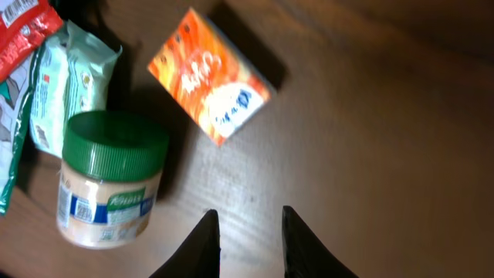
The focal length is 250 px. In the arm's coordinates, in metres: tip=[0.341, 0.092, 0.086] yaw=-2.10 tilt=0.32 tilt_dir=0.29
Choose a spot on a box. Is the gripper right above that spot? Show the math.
Box: at (210, 76)
Going straight down, the gripper lands at: (275, 157)
Gap right in the image ~ -0.038 m
Gap up in the image ~ 0.058 m
Image right, in the arm's axes = (cos(yaw), sin(yaw)) = (cos(-2.10), sin(-2.10)) = (-0.505, -0.863)
Image up, in the arm's axes = (-sin(yaw), cos(yaw)) = (0.863, -0.505)
Move = gap right * image right + gap up * image up = -0.038 * (-0.505, -0.863) + 0.058 * (0.863, -0.505) = (0.069, 0.004) m
Target = tip + move = (0.341, 0.092) + (0.069, 0.004) = (0.410, 0.096) m
Length of the move = sqrt(0.069**2 + 0.004**2) = 0.069 m
Lined up (within 0.02 m)? 0.069 >= 0.02, so no
